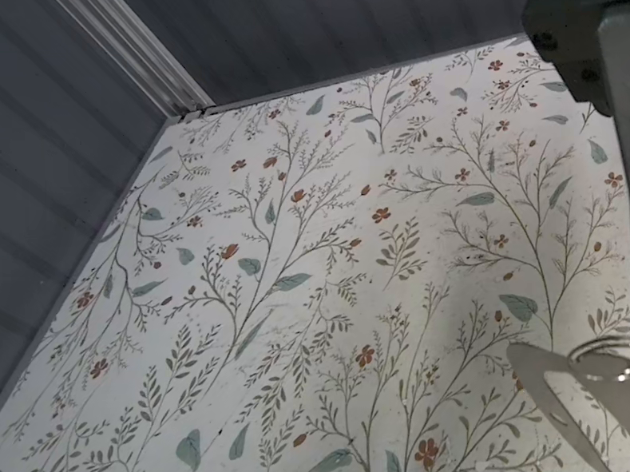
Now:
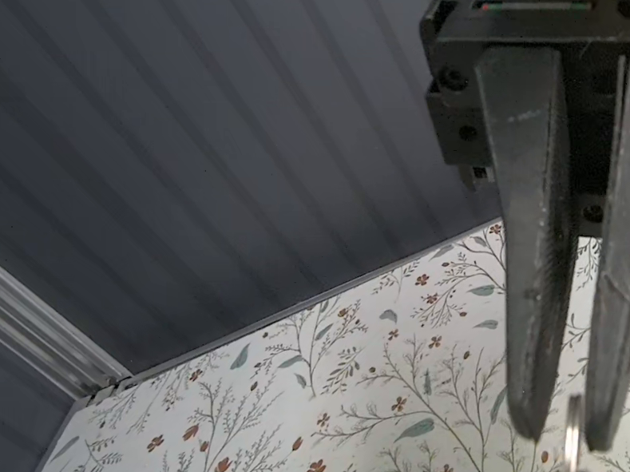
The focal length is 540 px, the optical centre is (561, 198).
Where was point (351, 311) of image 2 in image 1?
[423, 83]
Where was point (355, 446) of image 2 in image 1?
[418, 203]
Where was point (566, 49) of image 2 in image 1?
moved
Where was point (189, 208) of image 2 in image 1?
out of view
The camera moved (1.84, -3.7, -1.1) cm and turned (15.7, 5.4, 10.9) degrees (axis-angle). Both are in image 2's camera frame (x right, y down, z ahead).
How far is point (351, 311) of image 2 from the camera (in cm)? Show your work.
Match in image 1: (423, 83)
Lens distortion: small, but non-square pixels can throw off triangulation
Estimated depth ~ 59.0 cm
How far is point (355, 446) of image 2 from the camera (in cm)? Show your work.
Match in image 1: (418, 203)
Lens distortion: small, but non-square pixels can throw off triangulation
Estimated depth ~ 45.5 cm
